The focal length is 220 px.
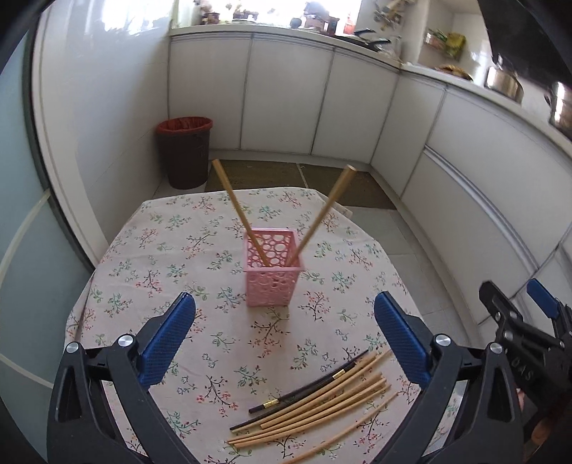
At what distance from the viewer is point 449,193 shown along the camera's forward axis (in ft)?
2.287

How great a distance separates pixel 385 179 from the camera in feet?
3.796

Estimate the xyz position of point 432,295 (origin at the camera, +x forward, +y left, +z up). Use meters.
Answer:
(0.712, -0.583, -0.246)

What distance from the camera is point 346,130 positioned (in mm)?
1116

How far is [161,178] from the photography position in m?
0.964

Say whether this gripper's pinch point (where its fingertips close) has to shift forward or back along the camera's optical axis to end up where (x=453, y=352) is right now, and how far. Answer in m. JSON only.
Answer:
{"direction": "back", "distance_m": 0.078}

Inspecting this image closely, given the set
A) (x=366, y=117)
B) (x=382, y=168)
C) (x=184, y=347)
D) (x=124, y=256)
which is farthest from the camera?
(x=382, y=168)

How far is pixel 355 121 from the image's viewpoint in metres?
1.080

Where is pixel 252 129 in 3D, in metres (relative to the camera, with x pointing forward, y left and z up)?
(1.061, 0.179, 0.548)

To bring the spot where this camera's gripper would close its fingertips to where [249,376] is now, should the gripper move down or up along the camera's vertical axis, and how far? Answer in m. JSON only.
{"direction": "down", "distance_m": 0.157}

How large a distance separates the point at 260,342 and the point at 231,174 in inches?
37.21

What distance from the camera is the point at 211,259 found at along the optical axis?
38.1cm

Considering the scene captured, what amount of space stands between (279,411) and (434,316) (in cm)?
71.3

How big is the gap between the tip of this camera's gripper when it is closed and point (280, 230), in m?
0.192

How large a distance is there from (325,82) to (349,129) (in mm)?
308

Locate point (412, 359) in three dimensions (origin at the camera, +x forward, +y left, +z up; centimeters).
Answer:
(6.5, -4.9, -4.9)

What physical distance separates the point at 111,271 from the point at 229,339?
10.30 inches

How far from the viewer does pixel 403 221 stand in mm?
1040

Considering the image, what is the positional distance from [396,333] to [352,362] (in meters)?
0.249

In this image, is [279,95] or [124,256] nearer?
[124,256]

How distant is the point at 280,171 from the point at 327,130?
1.158 ft

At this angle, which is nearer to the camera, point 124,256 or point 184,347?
point 184,347

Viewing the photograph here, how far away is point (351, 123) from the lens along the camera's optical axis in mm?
1088

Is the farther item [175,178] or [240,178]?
[240,178]

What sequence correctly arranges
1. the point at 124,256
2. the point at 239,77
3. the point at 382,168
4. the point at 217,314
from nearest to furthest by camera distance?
1. the point at 217,314
2. the point at 124,256
3. the point at 239,77
4. the point at 382,168

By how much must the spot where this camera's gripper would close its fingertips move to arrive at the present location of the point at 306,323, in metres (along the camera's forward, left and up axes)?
(0.191, -0.032, -0.104)

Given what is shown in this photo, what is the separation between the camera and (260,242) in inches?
12.61
